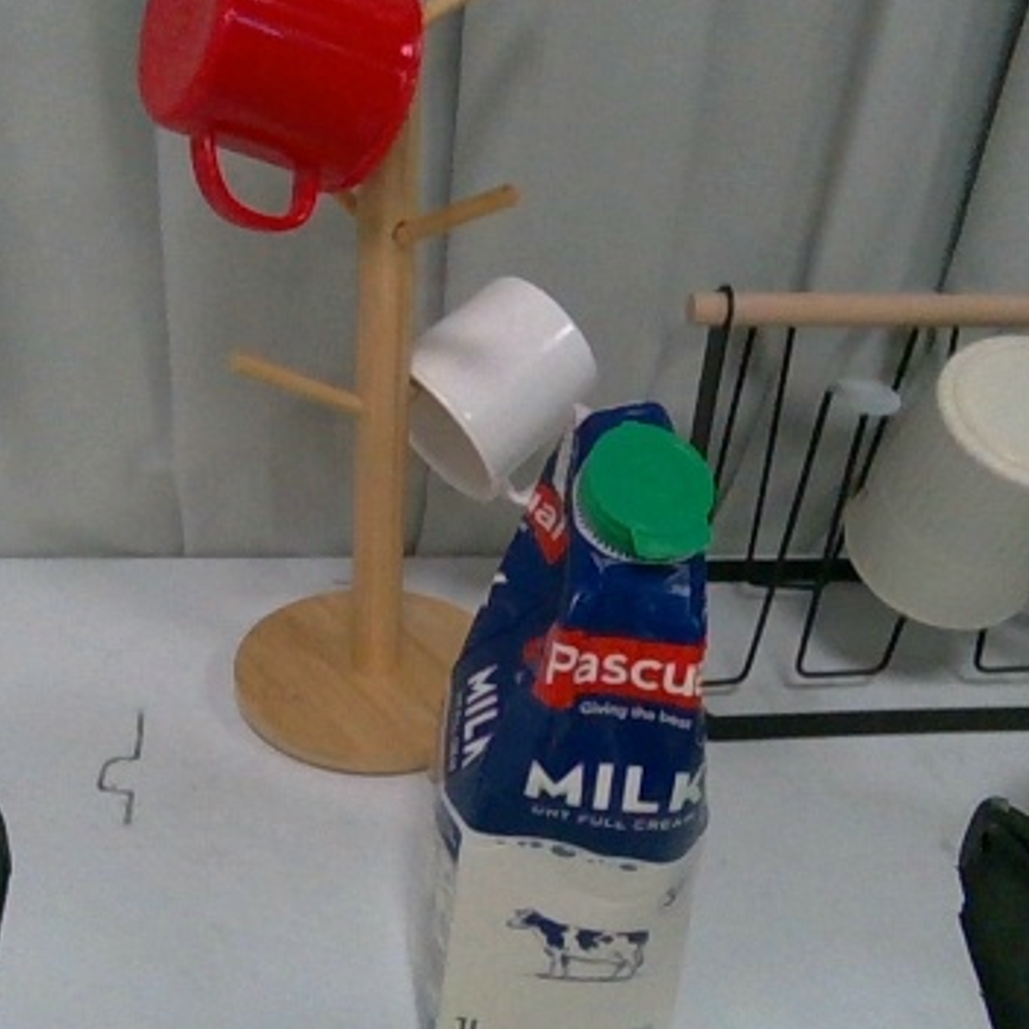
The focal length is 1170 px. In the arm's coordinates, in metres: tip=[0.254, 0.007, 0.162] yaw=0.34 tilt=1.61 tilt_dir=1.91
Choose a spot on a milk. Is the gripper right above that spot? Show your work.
Milk: pixel (577, 779)
Where the gripper would land: below the image
Gap right in the image ≈ 0.048 m
Gap up in the image ≈ 0.143 m
Image right, in the arm's axes = (cos(yaw), sin(yaw)) = (cos(0.34), sin(0.34)) = (0.943, 0.333)
Image up, in the arm's axes = (-sin(yaw), cos(yaw)) = (-0.333, 0.943)
Move = gap right × image right + gap up × image up = 0.048 × (0.943, 0.333) + 0.143 × (-0.333, 0.943) = (-0.002, 0.151) m
Target = tip + move = (0.254, 0.007) + (-0.002, 0.151) = (0.252, 0.158) m
Length of the move = √((-0.002)² + 0.151²) = 0.151 m
Lined up (within 0.02 m)? 0.151 ≥ 0.02, so no
